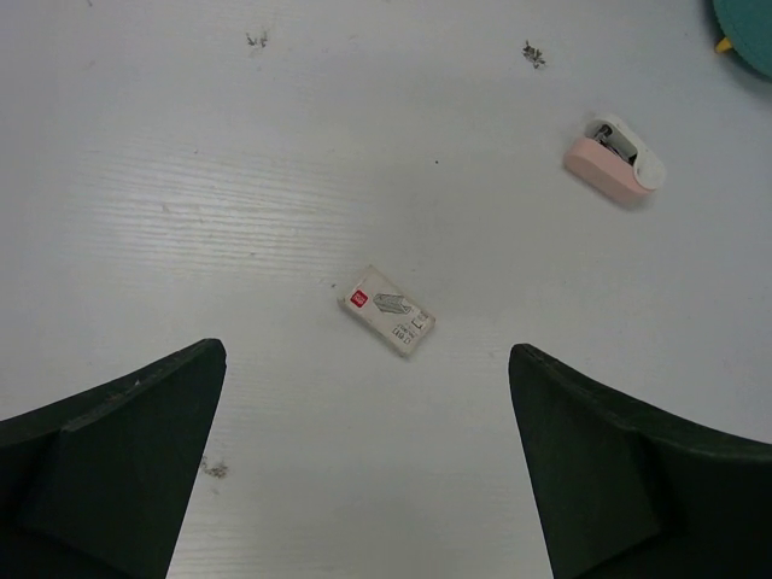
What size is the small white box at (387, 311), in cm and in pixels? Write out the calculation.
Physical size ≈ 5.2 cm
Endpoints: (356, 286), (422, 339)
Apparent size = √((422 − 356)² + (339 − 286)²) = 85 px
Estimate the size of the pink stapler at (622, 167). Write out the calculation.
Physical size ≈ 6.3 cm
Endpoints: (583, 136), (653, 192)
Apparent size = √((653 − 583)² + (192 − 136)²) = 90 px
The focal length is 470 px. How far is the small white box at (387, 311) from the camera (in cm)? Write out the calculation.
Depth = focal length × physical size / apparent size = 470 × 5.2 / 85 = 28.8 cm
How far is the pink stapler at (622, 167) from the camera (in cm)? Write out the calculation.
Depth = focal length × physical size / apparent size = 470 × 6.3 / 90 = 32.9 cm
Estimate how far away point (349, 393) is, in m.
0.293
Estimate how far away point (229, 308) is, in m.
0.285
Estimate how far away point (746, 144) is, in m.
0.373
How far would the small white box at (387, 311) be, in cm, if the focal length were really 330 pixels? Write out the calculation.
Depth = focal length × physical size / apparent size = 330 × 5.2 / 85 = 20.2 cm
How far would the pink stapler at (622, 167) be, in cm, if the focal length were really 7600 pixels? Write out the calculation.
Depth = focal length × physical size / apparent size = 7600 × 6.3 / 90 = 532.0 cm
